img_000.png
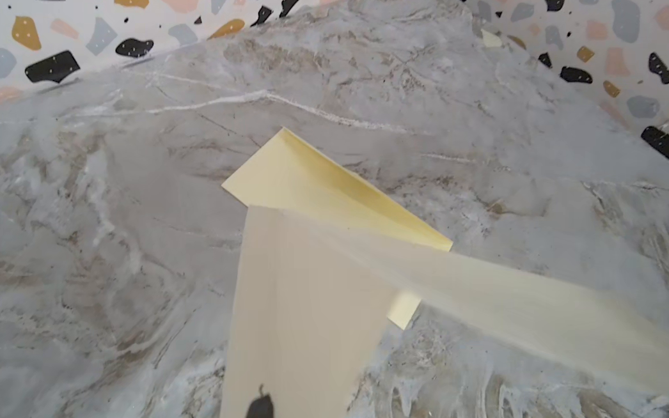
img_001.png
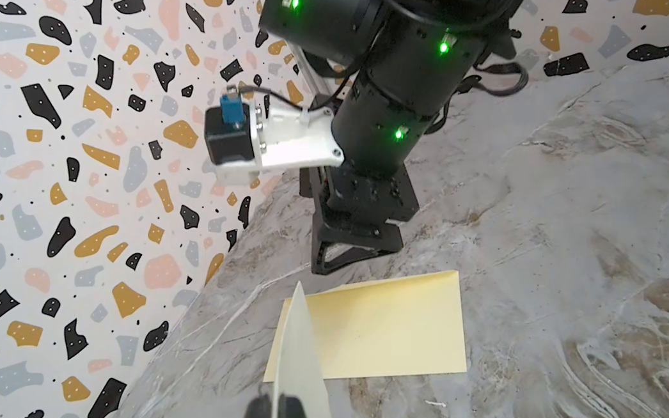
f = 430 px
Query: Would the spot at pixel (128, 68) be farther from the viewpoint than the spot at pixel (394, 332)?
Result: Yep
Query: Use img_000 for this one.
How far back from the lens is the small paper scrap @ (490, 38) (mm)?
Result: It's 687 mm away.
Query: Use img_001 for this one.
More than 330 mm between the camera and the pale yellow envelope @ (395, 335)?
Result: Yep
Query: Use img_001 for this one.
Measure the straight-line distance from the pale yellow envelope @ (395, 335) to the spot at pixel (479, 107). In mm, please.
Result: 388 mm
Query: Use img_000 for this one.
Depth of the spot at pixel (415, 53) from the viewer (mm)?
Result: I'd estimate 626 mm.
